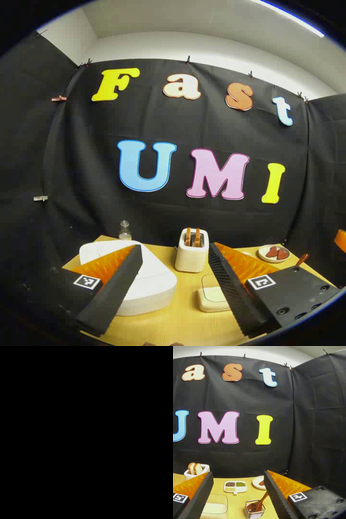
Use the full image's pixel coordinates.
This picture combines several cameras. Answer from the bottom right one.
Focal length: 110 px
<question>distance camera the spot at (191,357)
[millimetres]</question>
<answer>Approximately 648 millimetres.</answer>
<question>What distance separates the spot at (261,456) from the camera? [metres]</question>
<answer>Approximately 0.989 metres.</answer>
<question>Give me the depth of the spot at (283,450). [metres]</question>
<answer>Approximately 1.089 metres.</answer>
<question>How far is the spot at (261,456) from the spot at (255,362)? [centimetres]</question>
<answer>Approximately 123.9 centimetres.</answer>
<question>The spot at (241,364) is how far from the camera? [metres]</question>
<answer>Approximately 0.924 metres.</answer>
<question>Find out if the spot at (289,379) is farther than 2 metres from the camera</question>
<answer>No.</answer>
